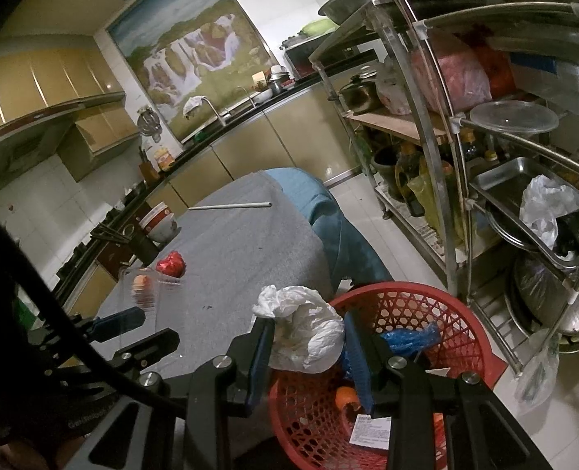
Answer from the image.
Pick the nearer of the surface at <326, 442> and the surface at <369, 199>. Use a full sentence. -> The nearer to the camera, of the surface at <326, 442> and the surface at <369, 199>, is the surface at <326, 442>.
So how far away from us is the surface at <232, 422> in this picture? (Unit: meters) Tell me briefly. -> The surface at <232, 422> sits 0.220 m from the camera.
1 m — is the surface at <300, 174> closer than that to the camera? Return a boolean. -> True
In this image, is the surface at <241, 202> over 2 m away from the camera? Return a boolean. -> False
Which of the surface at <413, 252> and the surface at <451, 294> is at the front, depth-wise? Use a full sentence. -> Of the surface at <413, 252> and the surface at <451, 294>, the shallower in depth is the surface at <451, 294>.
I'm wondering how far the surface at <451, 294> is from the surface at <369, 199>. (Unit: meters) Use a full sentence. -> The surface at <451, 294> lies at a distance from the surface at <369, 199> of about 0.902 m.
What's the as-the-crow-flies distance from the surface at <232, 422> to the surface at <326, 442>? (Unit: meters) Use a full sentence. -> The 3D distance between the surface at <232, 422> and the surface at <326, 442> comes to 0.114 m.
